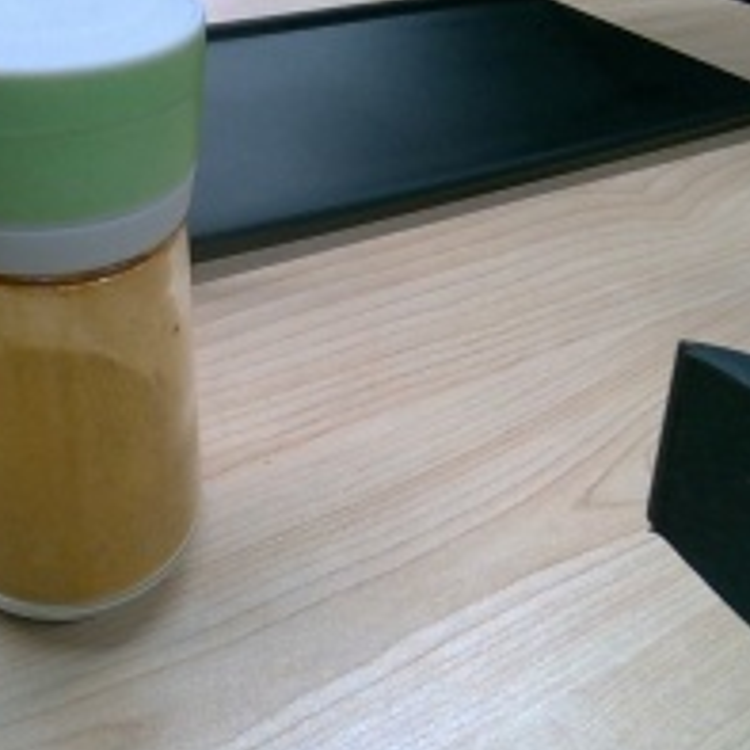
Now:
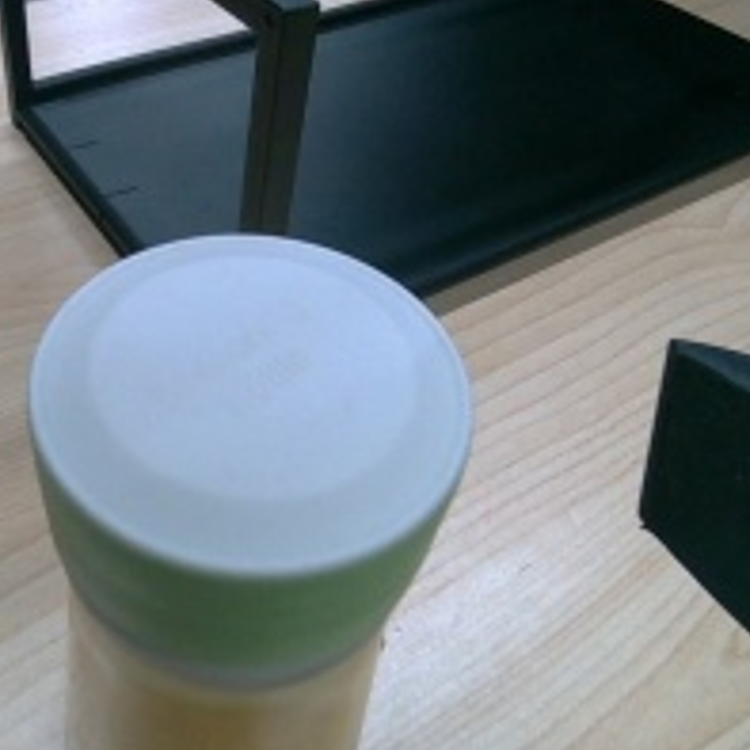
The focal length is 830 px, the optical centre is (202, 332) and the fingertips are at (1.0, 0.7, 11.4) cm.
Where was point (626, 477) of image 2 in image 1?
[510, 368]
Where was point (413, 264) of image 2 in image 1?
[340, 195]
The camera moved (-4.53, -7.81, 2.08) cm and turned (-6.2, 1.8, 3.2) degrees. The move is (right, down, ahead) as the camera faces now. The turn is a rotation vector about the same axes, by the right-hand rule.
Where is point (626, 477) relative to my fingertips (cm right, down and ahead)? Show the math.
Match in image 1: (510, 368)
Lens distortion: small
Corrected for the turn = (510, 368) rotated by (6.2, -1.8, -3.2) degrees = (480, 262)
Shift in y = 262 − 477 = -215 px
Pixels from centre = 262 − 332 = -70 px
Depth = (focal length × move down − pixels from centre × move ahead) / shift = (830 × (-7.81) − (-70) × 2.08) / (-215) = (-6482.3 − (-145.6)) / (-215) = -6336.7 / (-215) = 29.5 cm
Right of the camera = (x − centre x) × depth / focal length = (626 − 202) × 29.5 / 830 = 15.1 cm
Down from the camera = (y − centre y) × depth / focal length = (477 − 332) × 29.5 / 830 = 5.2 cm
From the fingertips = (right, down, depth) − fingertips = (15.1, 5.2, 29.5) − (1.0, 0.7, 11.4) = (14.1, 4.5, 18.1) cm
If I closed now, would that point be between the fingertips? no
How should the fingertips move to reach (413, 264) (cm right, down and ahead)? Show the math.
Match in image 1: (340, 195)
Lens distortion: small
Corrected for the turn = (340, 195) rotated by (6.2, -1.8, -3.2) degrees = (306, 95)
Shift in y = 95 − 264 = -169 px
Pixels from centre = 95 − 332 = -237 px
Depth = (focal length × move down − pixels from centre × move ahead) / shift = (830 × (-7.81) − (-237) × 2.08) / (-169) = (-6482.3 − (-492.96)) / (-169) = -5989.34 / (-169) = 35.4 cm
Right of the camera = (x − centre x) × depth / focal length = (413 − 202) × 35.4 / 830 = 9.0 cm
Down from the camera = (y − centre y) × depth / focal length = (264 − 332) × 35.4 / 830 = -2.9 cm
From the fingertips = (right, down, depth) − fingertips = (9.0, -2.9, 35.4) − (1.0, 0.7, 11.4) = (8.0, -3.6, 24.0) cm
If I closed now, would that point be between the fingertips? no
